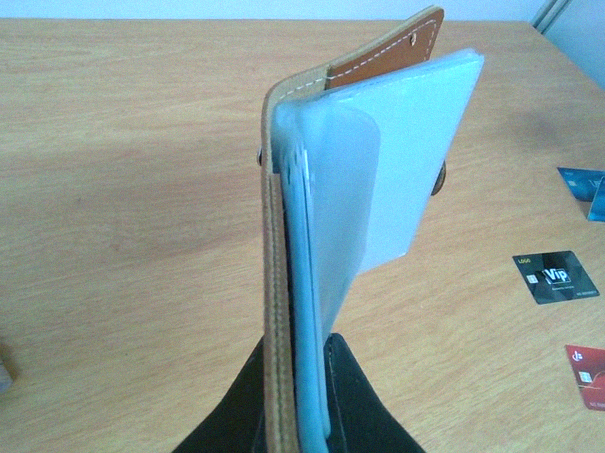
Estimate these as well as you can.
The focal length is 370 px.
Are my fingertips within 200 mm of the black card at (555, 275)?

No

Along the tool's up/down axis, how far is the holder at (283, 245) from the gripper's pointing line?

About 40 mm up.

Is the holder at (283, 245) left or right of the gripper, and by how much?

3 mm to the left, approximately.

